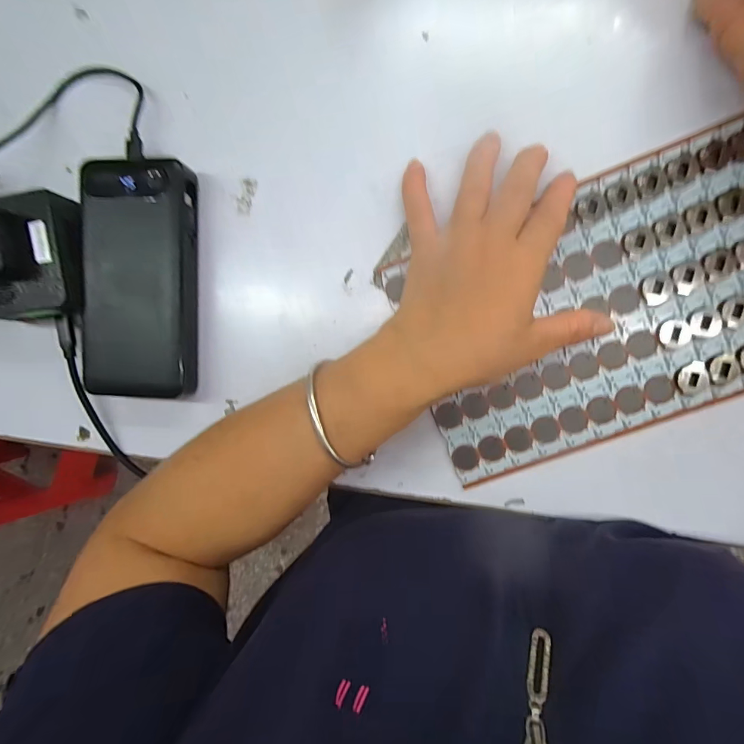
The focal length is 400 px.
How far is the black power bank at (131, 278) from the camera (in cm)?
27.6
